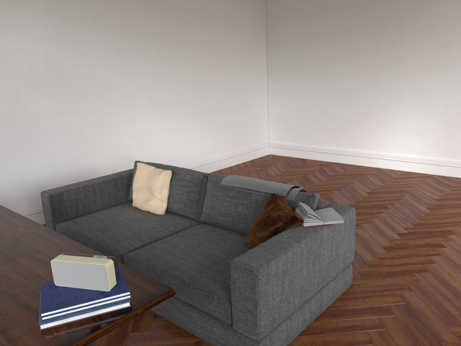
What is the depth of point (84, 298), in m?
1.71
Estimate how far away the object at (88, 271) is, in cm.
172.9
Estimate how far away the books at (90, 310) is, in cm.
171.2
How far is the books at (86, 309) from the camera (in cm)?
172.1
